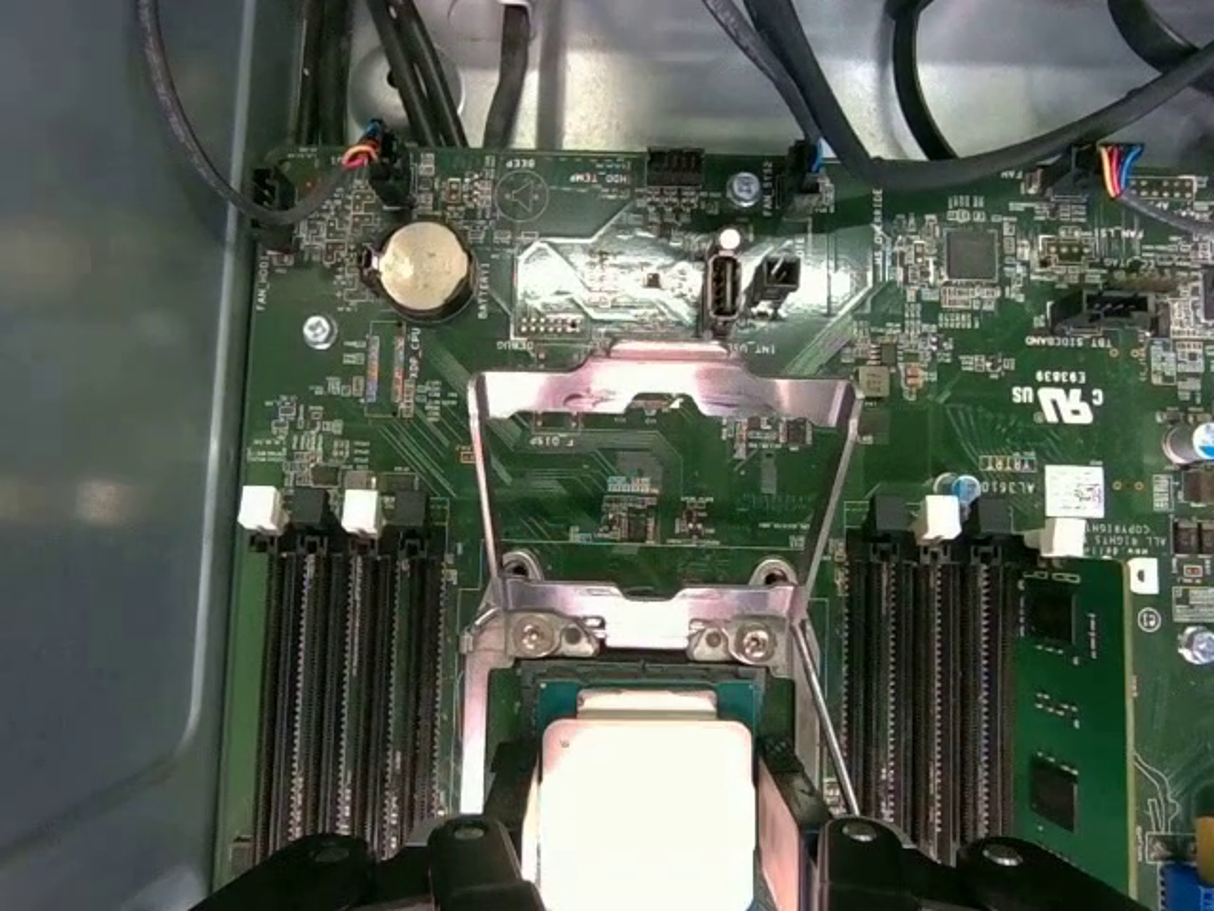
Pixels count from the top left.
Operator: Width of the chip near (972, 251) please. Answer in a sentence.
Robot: From the image, the width of the chip near (972, 251) is estimated at 12 millimetres.
